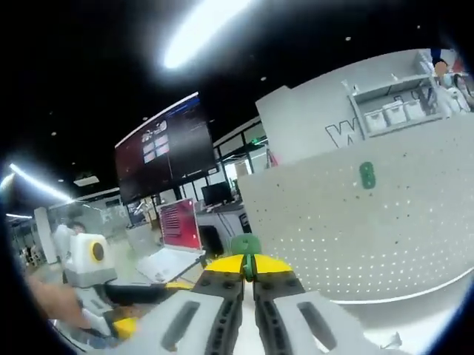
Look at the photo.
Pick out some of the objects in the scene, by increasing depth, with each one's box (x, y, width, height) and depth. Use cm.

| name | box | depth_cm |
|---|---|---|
| large display screen | [116, 94, 100, 109] | 57.3 |
| red board | [158, 199, 43, 50] | 69.1 |
| white desk | [196, 202, 55, 50] | 237.0 |
| black office chair | [198, 226, 26, 33] | 240.8 |
| black computer monitor | [201, 182, 32, 24] | 304.8 |

